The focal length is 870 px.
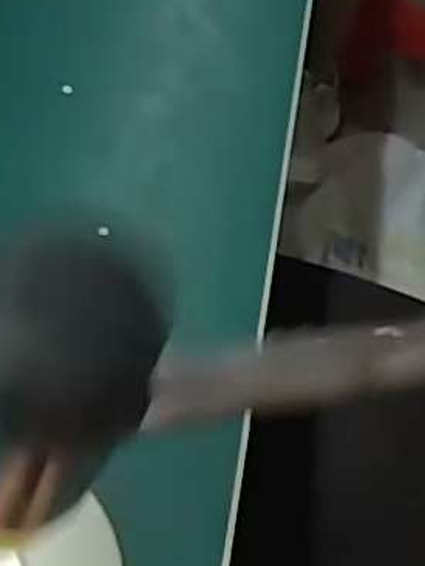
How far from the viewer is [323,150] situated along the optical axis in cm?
114.9

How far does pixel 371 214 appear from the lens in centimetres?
114.2

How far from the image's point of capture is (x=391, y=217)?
1139mm

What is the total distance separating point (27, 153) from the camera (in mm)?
310

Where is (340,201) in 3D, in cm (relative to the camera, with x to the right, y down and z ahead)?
(16.7, -10.5, 113.9)

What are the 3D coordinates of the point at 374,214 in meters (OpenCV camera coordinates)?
(0.212, -0.089, 1.141)

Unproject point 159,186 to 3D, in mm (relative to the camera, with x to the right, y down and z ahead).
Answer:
(-18, -34, 309)

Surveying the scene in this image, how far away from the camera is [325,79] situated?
4.230ft

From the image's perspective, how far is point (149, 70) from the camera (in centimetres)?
34.3

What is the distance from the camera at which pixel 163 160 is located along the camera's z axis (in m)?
0.31

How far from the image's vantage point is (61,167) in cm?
30.9

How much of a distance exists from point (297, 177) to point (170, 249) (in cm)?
84.4

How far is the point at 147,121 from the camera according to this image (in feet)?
1.07
